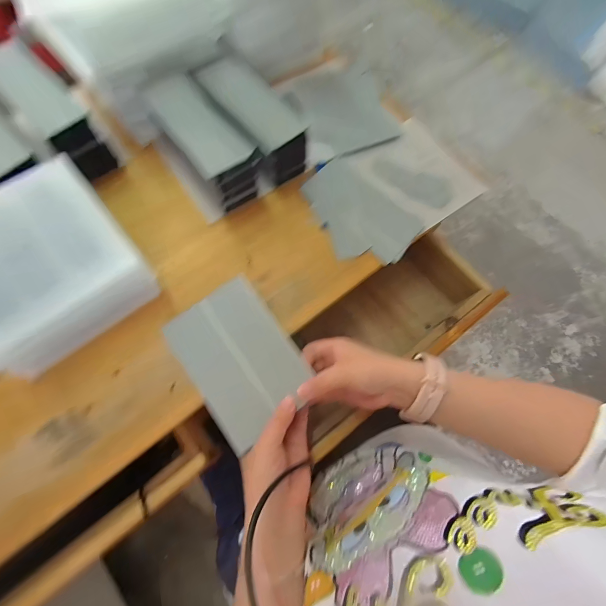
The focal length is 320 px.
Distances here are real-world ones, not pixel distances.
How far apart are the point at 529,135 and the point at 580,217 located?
44.4cm

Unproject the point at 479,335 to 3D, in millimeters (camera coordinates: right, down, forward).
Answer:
(678, 126, 1218)

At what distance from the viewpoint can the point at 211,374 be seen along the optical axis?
32.4cm

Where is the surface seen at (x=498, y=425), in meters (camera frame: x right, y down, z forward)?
(0.196, 0.123, 0.318)

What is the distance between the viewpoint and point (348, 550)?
259mm

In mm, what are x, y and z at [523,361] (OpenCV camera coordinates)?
(846, 223, 1214)

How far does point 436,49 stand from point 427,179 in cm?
193.5

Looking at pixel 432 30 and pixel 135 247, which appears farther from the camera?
pixel 432 30

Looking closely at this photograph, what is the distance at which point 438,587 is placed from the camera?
7.49 inches

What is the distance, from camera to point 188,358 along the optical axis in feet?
1.074

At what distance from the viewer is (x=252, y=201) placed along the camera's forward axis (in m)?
0.421

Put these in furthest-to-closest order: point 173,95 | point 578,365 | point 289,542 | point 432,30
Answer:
point 432,30, point 578,365, point 173,95, point 289,542

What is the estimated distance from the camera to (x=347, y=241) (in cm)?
40.5

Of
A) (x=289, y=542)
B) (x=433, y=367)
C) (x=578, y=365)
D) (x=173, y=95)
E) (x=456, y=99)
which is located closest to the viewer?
(x=289, y=542)

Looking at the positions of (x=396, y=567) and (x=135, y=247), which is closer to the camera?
(x=396, y=567)

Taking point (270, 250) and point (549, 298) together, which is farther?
point (549, 298)

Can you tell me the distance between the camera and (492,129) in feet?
4.942

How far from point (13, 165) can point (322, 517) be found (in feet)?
1.724

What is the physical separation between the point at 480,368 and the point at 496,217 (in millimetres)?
633

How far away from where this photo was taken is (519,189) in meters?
1.395

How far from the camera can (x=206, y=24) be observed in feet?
1.271

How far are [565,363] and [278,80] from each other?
1.365 metres

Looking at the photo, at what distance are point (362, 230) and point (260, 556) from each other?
0.354 meters
